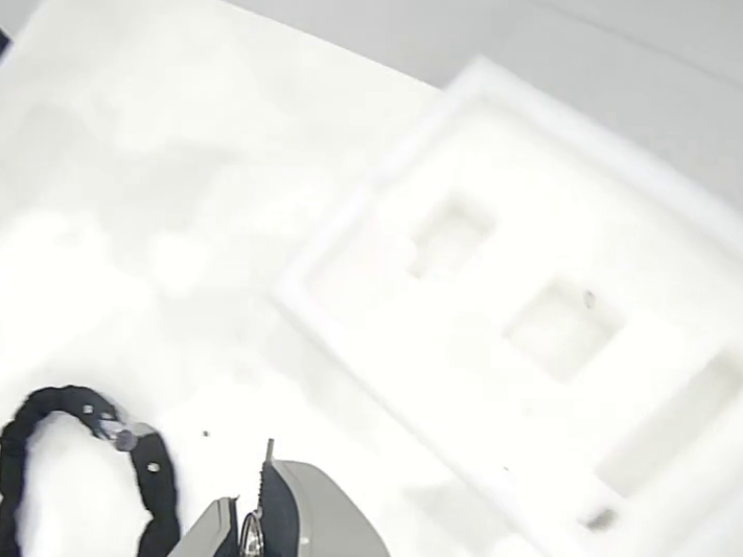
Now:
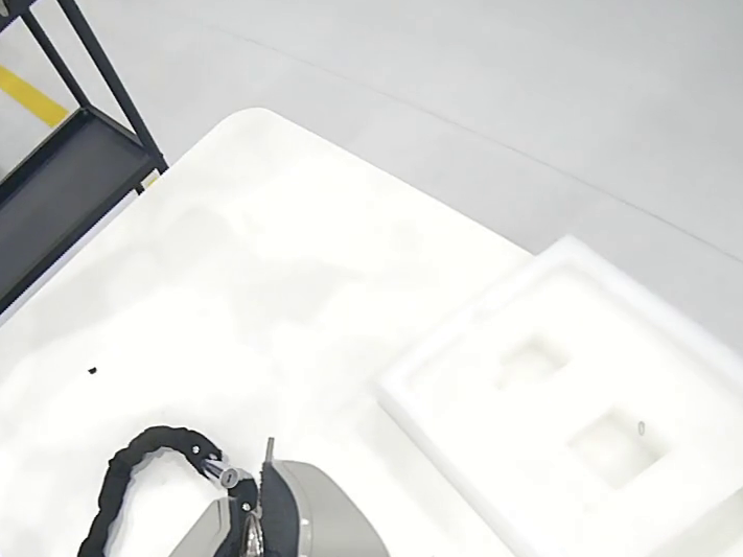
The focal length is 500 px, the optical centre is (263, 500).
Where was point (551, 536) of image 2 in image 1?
[491, 451]
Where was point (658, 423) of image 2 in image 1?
[610, 290]
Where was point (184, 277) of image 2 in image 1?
[40, 196]
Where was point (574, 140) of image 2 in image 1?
out of view
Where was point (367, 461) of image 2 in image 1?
[279, 389]
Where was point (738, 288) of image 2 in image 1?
[699, 100]
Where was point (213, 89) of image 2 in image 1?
out of view
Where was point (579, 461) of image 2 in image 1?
[518, 353]
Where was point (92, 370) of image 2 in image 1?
out of view
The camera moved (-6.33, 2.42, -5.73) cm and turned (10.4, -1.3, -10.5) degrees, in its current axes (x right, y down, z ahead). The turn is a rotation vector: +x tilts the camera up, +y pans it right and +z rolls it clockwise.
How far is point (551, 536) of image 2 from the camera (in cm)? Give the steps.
Same point in image 1: (491, 451)
Lens distortion: too large to triangulate
Depth ≈ 34.7 cm
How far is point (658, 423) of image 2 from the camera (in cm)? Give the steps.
Same point in image 1: (610, 290)
Lens distortion: too large to triangulate
Depth ≈ 34.9 cm
